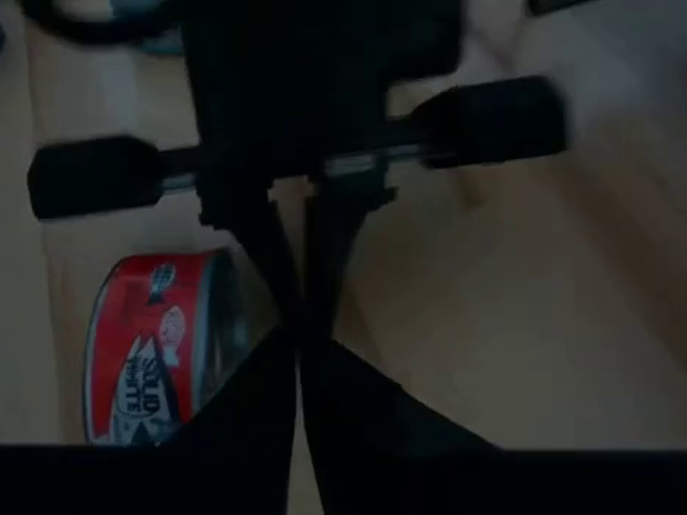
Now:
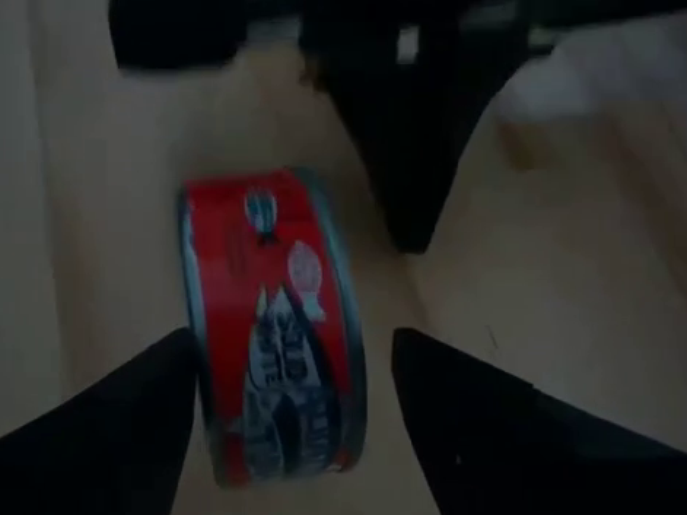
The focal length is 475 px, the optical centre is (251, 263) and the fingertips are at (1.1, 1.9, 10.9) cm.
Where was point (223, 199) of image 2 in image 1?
[139, 270]
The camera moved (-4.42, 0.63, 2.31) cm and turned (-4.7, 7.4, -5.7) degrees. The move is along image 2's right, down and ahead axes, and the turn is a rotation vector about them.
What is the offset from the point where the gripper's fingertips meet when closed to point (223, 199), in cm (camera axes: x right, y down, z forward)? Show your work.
In image 1: (139, 270)
Lens distortion: small
Without the rotation = (139, 270) rotated by (4.7, -7.4, 5.7) degrees = (73, 216)
Disparity in x = 73 - 223 = -150 px
Pixels from centre = 73 - 251 = -178 px
Depth = (focal length * move right - pixels from centre * move ahead) / disparity = (475 * (-4.42) - (-178) * 2.31) / (-150) = (-2099.5 - (-411.18)) / (-150) = -1688.32 / (-150) = 11.3 cm
Right of the camera = (x - centre x) * depth / focal length = (223 - 251) * 11.3 / 475 = -0.7 cm
Down from the camera = (y - centre y) * depth / focal length = (199 - 263) * 11.3 / 475 = -1.5 cm
Offset = (right, down, depth) - fingertips = (-0.7, -1.5, 11.3) - (1.1, 1.9, 10.9) = (-1.8, -3.4, 0.4) cm
Between the fingers? no
